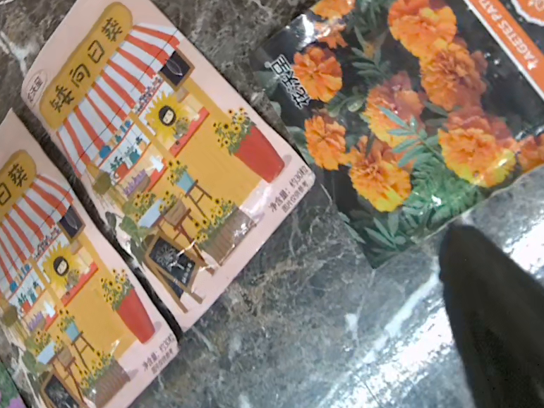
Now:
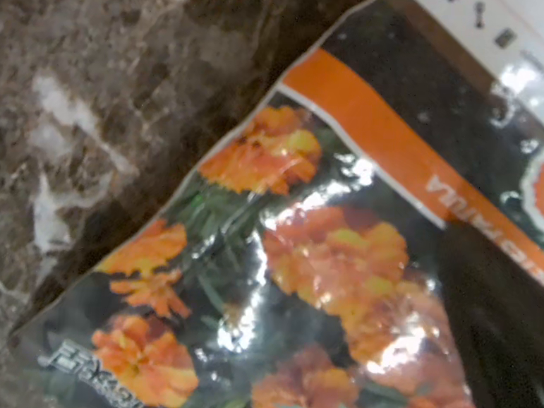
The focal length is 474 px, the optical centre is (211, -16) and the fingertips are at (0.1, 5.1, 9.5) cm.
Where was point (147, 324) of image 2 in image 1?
[323, 52]
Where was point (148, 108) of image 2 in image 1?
out of view
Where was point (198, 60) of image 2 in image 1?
out of view
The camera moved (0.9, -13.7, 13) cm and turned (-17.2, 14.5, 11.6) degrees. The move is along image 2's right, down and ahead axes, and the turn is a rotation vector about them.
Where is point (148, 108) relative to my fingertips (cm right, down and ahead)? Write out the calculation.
Match in image 1: out of view, so can't triangulate
Depth by eye ≈ 9.9 cm
Right of the camera ≈ -1.3 cm
Down from the camera ≈ 2.4 cm
Offset = (right, down, depth) − fingertips = (-1.3, 2.4, 9.9) − (0.1, 5.1, 9.5) = (-1.4, -2.7, 0.4) cm
Would the fingertips close on that exact spot? no
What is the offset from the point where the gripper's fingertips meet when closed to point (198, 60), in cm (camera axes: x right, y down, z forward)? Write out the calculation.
Match in image 1: out of view, so can't triangulate
Depth by eye ≈ 9.4 cm
Right of the camera = (x − centre x) × depth / focal length = (198 − 211) × 9.4 / 474 = -0.3 cm
Down from the camera = (y − centre y) × depth / focal length = (60 − (-16)) × 9.4 / 474 = 1.5 cm
Offset = (right, down, depth) − fingertips = (-0.3, 1.5, 9.4) − (0.1, 5.1, 9.5) = (-0.4, -3.6, -0.1) cm
Would the fingertips close on that exact spot? no
